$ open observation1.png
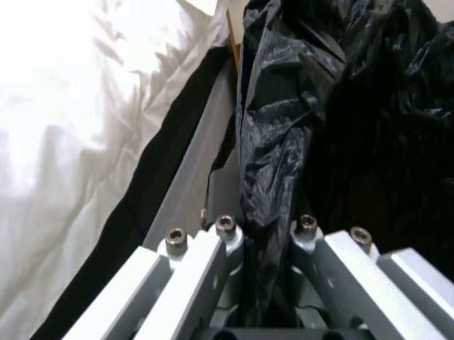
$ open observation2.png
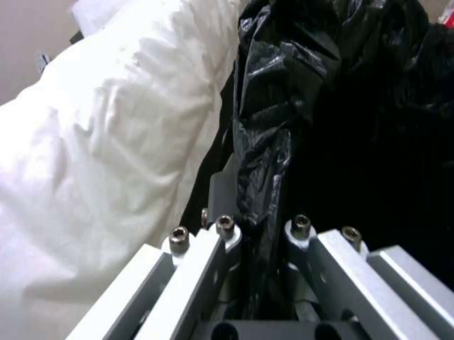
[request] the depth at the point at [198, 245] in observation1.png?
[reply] roughly 87 mm
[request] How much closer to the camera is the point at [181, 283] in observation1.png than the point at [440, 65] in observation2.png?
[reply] 76 mm
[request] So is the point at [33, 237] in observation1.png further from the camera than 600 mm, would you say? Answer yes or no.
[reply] no
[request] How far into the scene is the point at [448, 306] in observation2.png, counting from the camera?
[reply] roughly 63 mm
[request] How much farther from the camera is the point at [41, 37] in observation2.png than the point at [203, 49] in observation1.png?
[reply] 1245 mm
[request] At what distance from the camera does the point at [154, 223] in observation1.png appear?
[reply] roughly 528 mm
